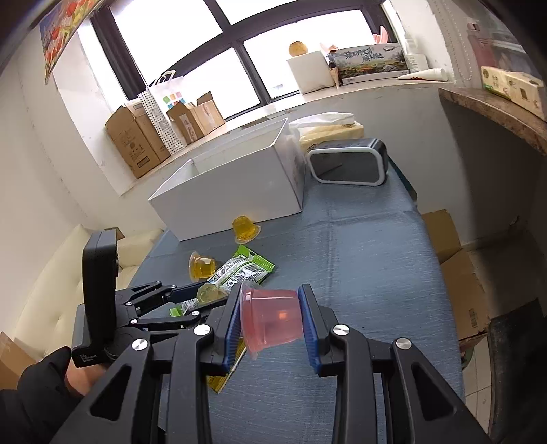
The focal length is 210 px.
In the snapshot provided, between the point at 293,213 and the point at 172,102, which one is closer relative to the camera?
the point at 293,213

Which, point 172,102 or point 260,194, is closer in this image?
point 260,194

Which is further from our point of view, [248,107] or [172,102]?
[248,107]

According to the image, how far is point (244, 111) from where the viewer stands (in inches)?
39.73

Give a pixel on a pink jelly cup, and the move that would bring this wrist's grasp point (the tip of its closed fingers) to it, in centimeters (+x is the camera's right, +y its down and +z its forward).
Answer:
(270,319), offset (-0.1, 0.4, -3.2)

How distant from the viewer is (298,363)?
16.3cm

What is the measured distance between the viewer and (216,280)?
27.1 cm

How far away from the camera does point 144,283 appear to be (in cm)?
37.3

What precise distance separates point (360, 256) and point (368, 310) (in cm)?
6.9

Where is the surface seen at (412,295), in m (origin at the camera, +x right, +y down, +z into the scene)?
(0.135, 0.056, 0.161)

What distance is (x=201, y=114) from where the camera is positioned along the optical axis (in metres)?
0.83

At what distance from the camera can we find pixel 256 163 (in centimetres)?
28.7

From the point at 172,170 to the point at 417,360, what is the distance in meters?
0.83

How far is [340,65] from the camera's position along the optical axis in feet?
1.85

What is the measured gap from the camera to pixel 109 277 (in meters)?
0.12

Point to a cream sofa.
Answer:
[51,307]

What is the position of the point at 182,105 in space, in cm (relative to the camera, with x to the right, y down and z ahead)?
(-39.3, -58.6, 75.2)

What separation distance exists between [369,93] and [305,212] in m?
0.40

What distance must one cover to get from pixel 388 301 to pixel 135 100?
1.19 metres
